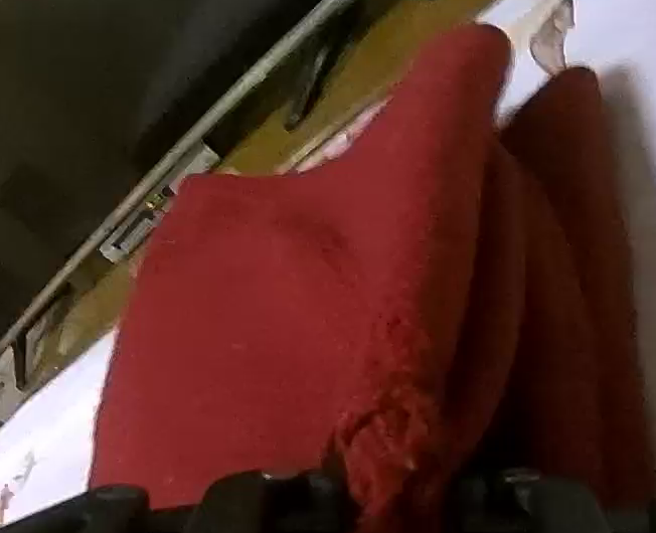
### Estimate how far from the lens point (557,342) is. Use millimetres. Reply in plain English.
159 mm, roughly.

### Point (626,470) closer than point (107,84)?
Yes.

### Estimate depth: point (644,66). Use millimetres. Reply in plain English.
Approximately 235 mm.

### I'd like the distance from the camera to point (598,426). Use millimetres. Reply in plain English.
It's roughly 144 mm from the lens.

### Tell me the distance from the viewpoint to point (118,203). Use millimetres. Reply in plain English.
Depth: 1080 mm.

